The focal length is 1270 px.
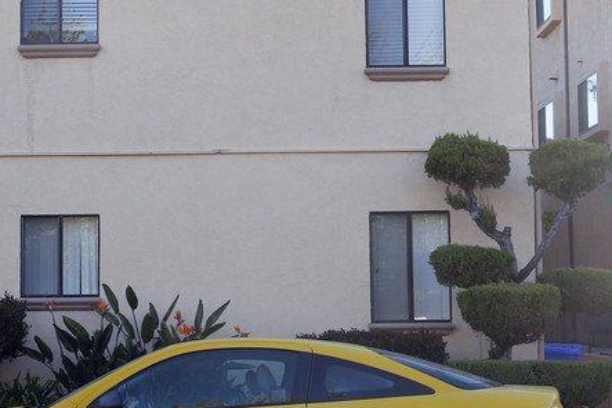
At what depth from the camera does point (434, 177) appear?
15.3m

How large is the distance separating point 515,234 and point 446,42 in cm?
250

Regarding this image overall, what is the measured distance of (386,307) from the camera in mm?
15711

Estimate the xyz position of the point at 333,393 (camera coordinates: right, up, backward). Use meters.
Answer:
(0.17, -1.19, -8.04)

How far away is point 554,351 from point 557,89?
32.6 feet

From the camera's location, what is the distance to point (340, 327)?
1553 cm

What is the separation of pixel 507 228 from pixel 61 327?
5431 mm

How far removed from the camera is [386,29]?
15.9m

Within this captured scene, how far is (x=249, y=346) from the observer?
8.17 metres

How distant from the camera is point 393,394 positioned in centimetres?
805

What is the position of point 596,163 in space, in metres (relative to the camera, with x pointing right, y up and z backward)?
(3.22, 0.45, -14.64)

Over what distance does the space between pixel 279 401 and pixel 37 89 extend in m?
8.50

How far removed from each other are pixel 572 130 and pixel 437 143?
9486 mm

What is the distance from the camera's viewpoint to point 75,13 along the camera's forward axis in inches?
615

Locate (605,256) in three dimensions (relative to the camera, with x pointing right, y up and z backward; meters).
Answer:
(4.76, -0.83, -21.00)

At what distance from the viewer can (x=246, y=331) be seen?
1544 centimetres

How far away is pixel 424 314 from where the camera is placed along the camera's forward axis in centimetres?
1573
